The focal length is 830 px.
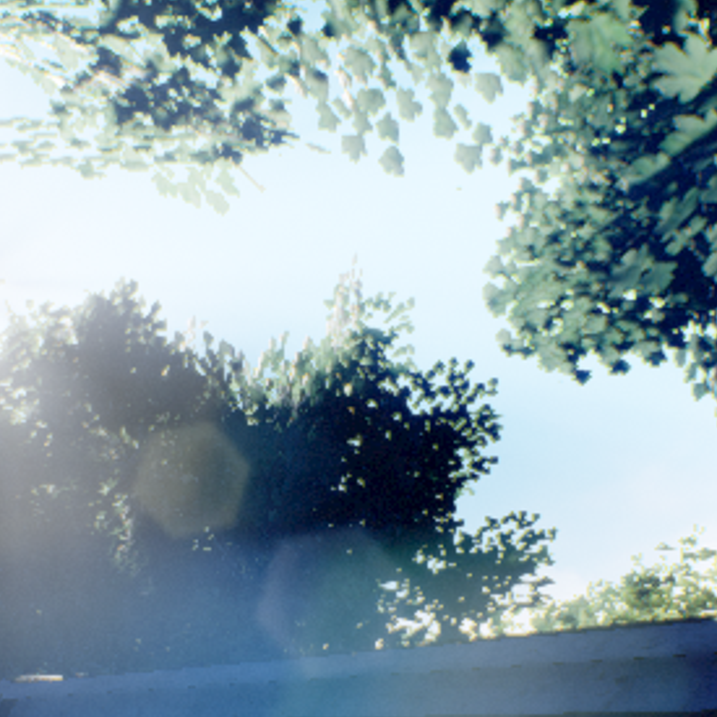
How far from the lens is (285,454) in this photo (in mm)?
20819

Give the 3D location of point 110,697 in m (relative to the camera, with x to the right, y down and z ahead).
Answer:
(-1.09, 1.49, 3.35)

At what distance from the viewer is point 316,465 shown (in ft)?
75.4

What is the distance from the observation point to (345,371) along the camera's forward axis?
23.2 meters

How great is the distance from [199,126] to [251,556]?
15.4 metres

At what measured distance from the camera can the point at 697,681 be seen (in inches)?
76.4

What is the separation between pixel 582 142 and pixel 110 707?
512 inches

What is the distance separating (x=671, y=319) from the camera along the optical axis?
11.9 metres

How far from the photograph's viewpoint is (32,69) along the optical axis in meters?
11.1

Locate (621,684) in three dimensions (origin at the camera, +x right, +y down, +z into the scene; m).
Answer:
(0.65, 0.82, 2.04)

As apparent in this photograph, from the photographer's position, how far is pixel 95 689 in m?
3.29

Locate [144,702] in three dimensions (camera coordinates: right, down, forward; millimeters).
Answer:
(-889, 1437, 3194)

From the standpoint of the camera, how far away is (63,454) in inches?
827

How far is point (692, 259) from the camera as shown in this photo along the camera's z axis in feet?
41.1
